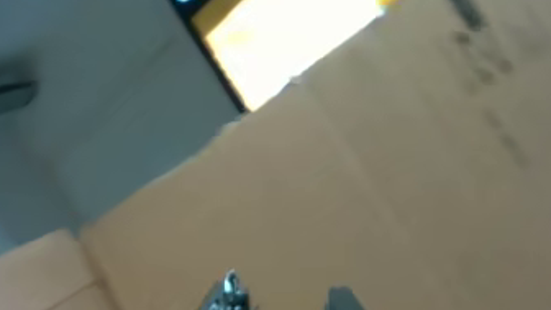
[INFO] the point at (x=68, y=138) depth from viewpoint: 3864 mm
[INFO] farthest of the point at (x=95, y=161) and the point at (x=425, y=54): the point at (x=95, y=161)
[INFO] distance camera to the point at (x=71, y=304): 1181 mm
